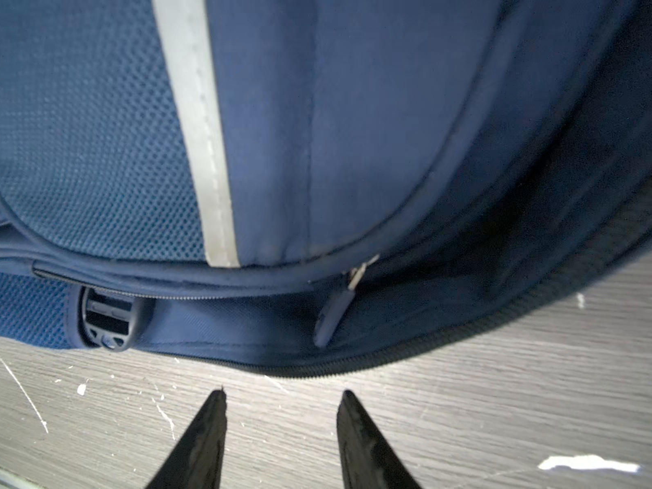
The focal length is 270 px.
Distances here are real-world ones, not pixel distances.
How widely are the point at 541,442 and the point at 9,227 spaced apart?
23.9 cm

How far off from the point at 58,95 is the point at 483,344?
171 mm

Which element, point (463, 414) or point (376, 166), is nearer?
point (376, 166)

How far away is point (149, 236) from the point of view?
0.07 m

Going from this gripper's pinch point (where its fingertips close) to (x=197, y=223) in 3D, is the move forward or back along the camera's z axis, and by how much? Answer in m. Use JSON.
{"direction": "back", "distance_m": 0.026}

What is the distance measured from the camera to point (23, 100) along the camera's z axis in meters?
0.06

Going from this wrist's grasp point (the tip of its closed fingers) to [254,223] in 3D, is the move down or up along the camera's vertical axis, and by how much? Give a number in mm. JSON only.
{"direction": "up", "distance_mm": 55}

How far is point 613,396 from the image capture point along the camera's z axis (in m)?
0.13

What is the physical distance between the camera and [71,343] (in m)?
0.11

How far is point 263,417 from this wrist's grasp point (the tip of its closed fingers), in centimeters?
8.9

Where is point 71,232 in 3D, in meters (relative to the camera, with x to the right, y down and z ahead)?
(-0.078, -0.003, 0.074)

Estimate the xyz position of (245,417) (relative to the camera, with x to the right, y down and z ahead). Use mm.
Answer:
(-51, 102, 166)

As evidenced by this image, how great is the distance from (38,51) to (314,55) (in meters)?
0.06

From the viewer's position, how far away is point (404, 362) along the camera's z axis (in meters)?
0.14

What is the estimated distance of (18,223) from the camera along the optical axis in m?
0.08

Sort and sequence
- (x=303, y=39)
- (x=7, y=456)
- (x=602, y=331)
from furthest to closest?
(x=7, y=456), (x=602, y=331), (x=303, y=39)

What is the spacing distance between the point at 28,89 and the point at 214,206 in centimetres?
5.5

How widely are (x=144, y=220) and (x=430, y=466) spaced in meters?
0.17

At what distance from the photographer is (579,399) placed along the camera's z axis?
5.17 inches

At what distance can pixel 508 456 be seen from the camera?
14.1 centimetres

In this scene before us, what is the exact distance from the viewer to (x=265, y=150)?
5.8 centimetres

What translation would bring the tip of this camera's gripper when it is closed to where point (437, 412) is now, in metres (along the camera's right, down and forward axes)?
(0.068, 0.027, 0.050)

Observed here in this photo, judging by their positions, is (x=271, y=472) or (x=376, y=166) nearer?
(x=376, y=166)

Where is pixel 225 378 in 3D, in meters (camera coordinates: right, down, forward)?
(-0.064, 0.078, 0.164)

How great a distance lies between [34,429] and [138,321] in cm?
25.3

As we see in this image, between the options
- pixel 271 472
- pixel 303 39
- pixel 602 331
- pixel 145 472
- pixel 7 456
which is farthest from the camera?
pixel 7 456

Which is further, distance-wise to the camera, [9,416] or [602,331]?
[9,416]
